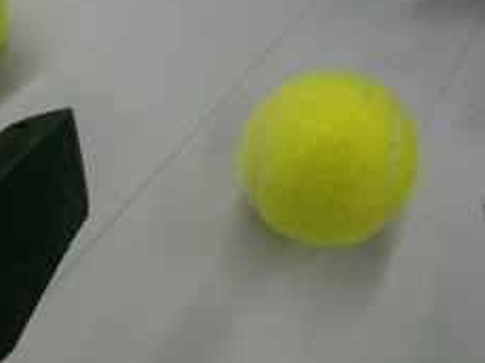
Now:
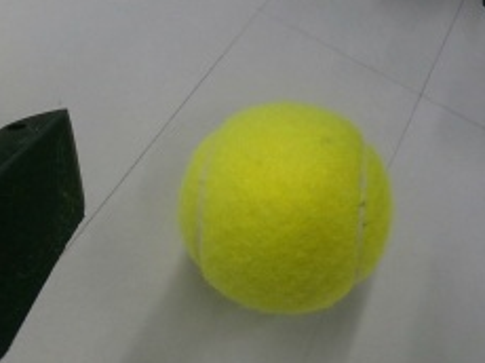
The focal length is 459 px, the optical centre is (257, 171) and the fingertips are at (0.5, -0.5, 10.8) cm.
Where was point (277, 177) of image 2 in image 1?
[326, 117]
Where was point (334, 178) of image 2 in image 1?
[372, 121]
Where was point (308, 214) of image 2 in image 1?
[351, 146]
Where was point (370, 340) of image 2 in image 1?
[395, 285]
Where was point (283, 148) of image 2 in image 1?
[331, 97]
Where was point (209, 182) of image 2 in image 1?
[271, 123]
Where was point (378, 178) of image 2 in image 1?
[407, 129]
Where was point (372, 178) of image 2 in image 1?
[402, 127]
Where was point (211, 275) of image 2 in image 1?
[266, 204]
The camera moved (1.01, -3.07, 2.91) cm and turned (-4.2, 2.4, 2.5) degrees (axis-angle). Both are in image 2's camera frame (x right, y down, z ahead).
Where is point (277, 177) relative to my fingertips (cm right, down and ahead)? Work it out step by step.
Match in image 1: (326, 117)
Lens distortion: small
Without the rotation = (326, 117) rotated by (4.2, -2.4, -2.5) degrees = (304, 80)
Parallax in y = 80 − 177 = -97 px
Pixels from centre = 80 − 171 = -91 px
Depth = (focal length × move down − pixels from centre × move ahead) ÷ parallax = (459 × (-3.07) − (-91) × 2.91) ÷ (-97) = (-1409.13 − (-264.81)) ÷ (-97) = -1144.32 ÷ (-97) = 11.8 cm
Right of the camera = (x − centre x) × depth ÷ focal length = (277 − 257) × 11.8 ÷ 459 = 0.5 cm
Down from the camera = (y − centre y) × depth ÷ focal length = (177 − 171) × 11.8 ÷ 459 = 0.2 cm
From the fingertips = (right, down, depth) − fingertips = (0.5, 0.2, 11.8) − (0.5, -0.5, 10.8) = (0.0, 0.7, 1.0) cm
Between the fingers? maybe
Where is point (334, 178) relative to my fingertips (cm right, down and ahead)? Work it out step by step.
Match in image 1: (372, 121)
Lens distortion: small
Without the rotation = (372, 121) rotated by (4.2, -2.4, -2.5) degrees = (350, 83)
Parallax in y = 83 − 178 = -95 px
Pixels from centre = 83 − 171 = -88 px
Depth = (focal length × move down − pixels from centre × move ahead) ÷ parallax = (459 × (-3.07) − (-88) × 2.91) ÷ (-95) = (-1409.13 − (-256.08)) ÷ (-95) = -1153.05 ÷ (-95) = 12.1 cm
Right of the camera = (x − centre x) × depth ÷ focal length = (334 − 257) × 12.1 ÷ 459 = 2.0 cm
Down from the camera = (y − centre y) × depth ÷ focal length = (178 − 171) × 12.1 ÷ 459 = 0.2 cm
From the fingertips = (right, down, depth) − fingertips = (2.0, 0.2, 12.1) − (0.5, -0.5, 10.8) = (1.5, 0.7, 1.3) cm
Between the fingers? maybe
